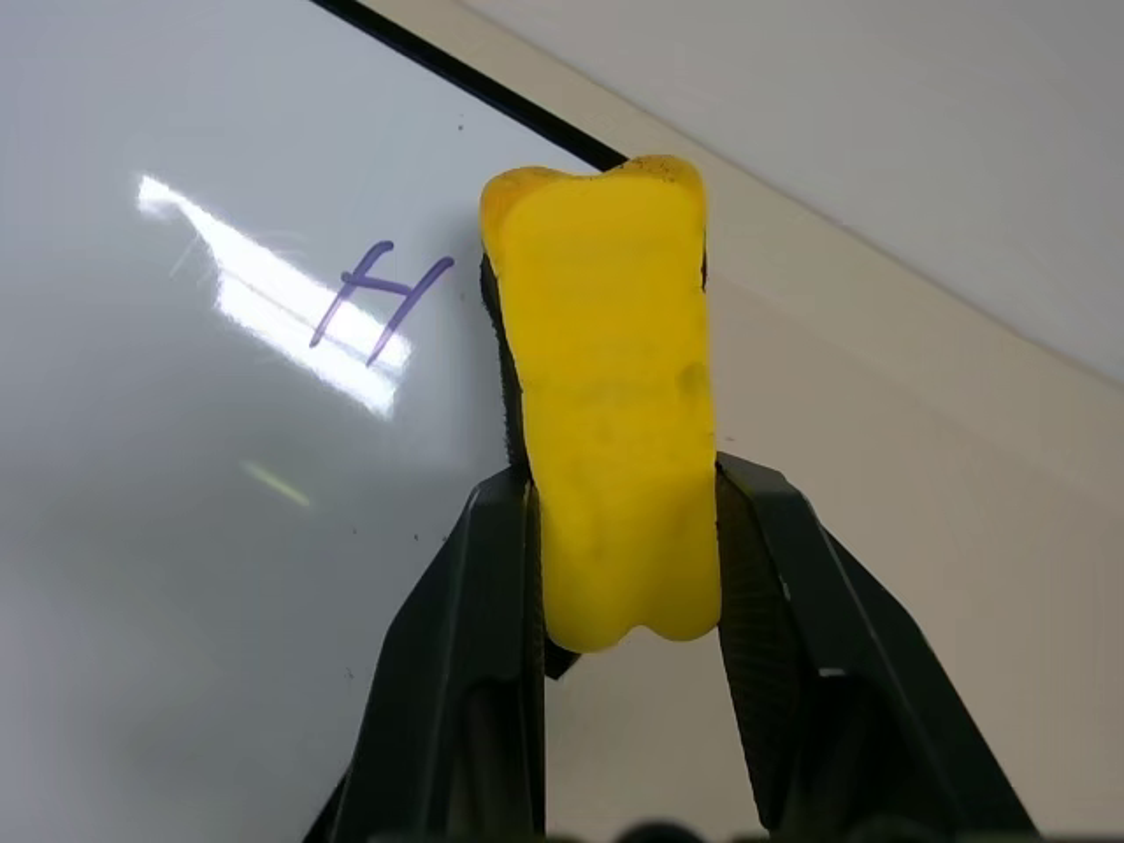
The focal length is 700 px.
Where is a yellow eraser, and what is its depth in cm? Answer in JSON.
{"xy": [594, 255], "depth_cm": 9.2}
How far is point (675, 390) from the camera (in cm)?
9.2
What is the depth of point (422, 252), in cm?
12.7
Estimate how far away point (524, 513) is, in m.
0.08
